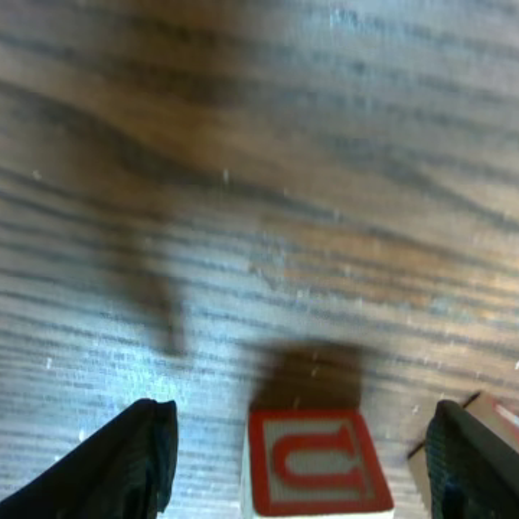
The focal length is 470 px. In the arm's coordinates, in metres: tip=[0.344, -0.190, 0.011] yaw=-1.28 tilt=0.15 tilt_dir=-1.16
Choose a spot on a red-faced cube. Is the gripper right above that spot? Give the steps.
Red-faced cube: pixel (310, 466)
Where the gripper would land: (269, 365)
Error right in the image ≈ 0.007 m
Error up in the image ≈ -0.015 m
Image right, in the arm's axes = (cos(yaw), sin(yaw)) = (cos(-1.28), sin(-1.28)) = (0.287, -0.958)
Image up, in the arm's axes = (-sin(yaw), cos(yaw)) = (0.958, 0.287)
Move = error right * image right + error up * image up = 0.007 * (0.287, -0.958) + (-0.015) * (0.958, 0.287) = (-0.012, -0.011) m
New position = tip + move = (0.344, -0.190) + (-0.012, -0.011) = (0.332, -0.201) m
Distance to move = sqrt((-0.012)^2 + (-0.011)^2) = 0.016 m
Lined up (within 0.02 m)? 0.016 < 0.02, so yes
